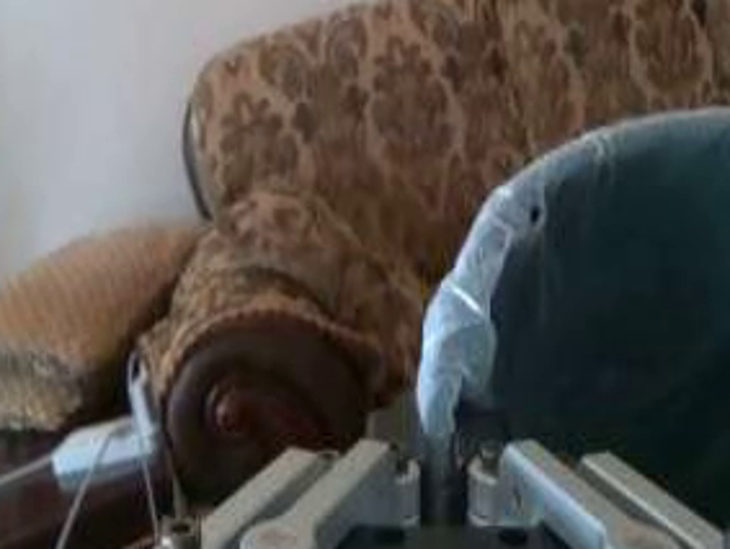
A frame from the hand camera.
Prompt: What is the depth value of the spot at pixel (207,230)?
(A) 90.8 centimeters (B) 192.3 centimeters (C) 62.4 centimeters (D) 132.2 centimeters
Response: (B)

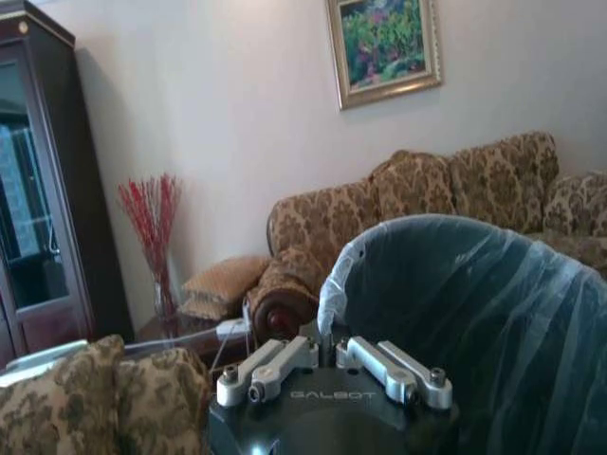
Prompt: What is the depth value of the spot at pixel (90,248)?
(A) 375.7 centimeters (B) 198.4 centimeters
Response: (B)

